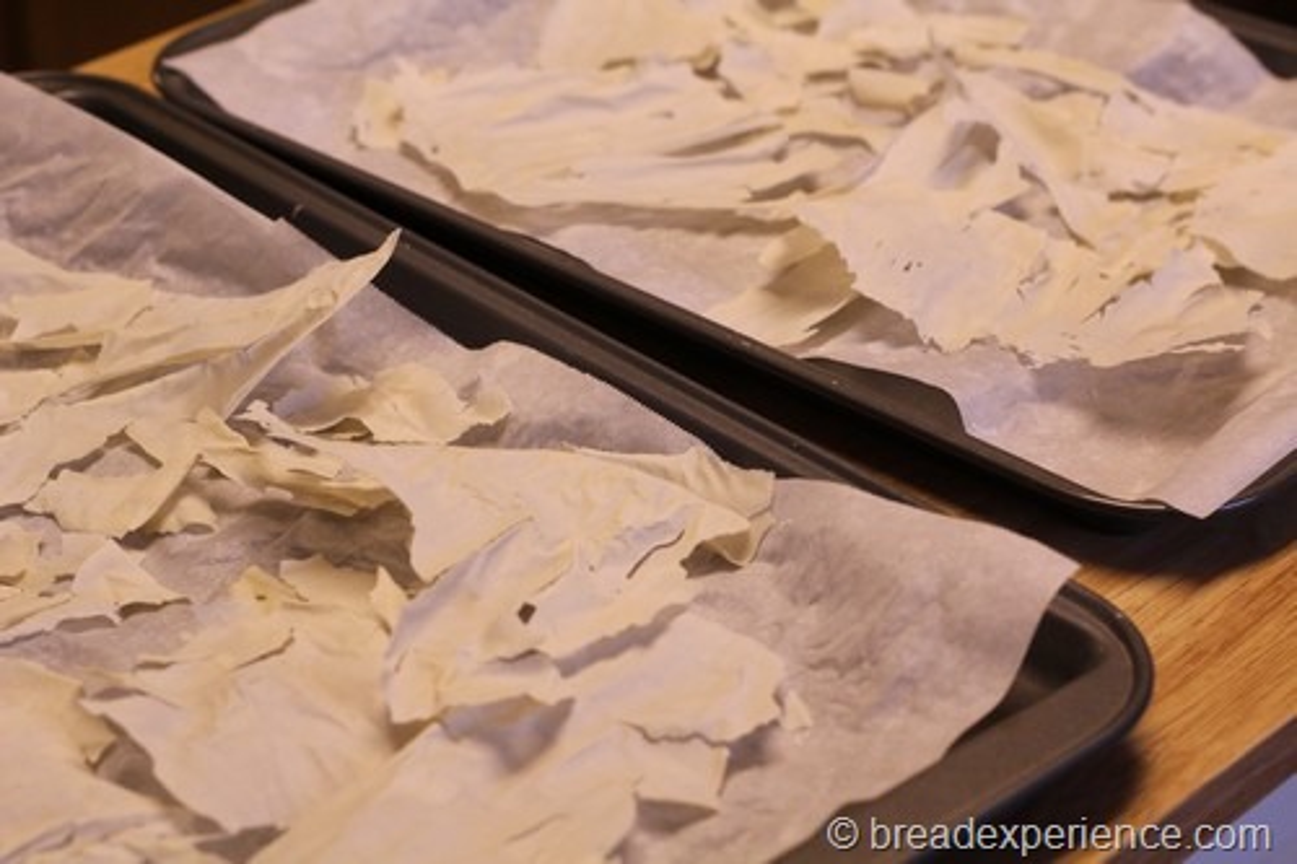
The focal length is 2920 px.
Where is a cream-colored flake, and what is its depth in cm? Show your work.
Position in the image: (260, 707)
Edge pixels: (141, 745), (380, 665)
Span in pixels = sqrt((380 - 141)^2 + (745 - 665)^2) = 252 px
Physical span: about 7.5 cm
Depth = focal length * physical span / span in pixels = 2920 * 7.5 / 252 = 86.9 cm
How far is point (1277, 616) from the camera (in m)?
0.937
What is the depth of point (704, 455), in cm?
96.8
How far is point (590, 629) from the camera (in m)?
0.889
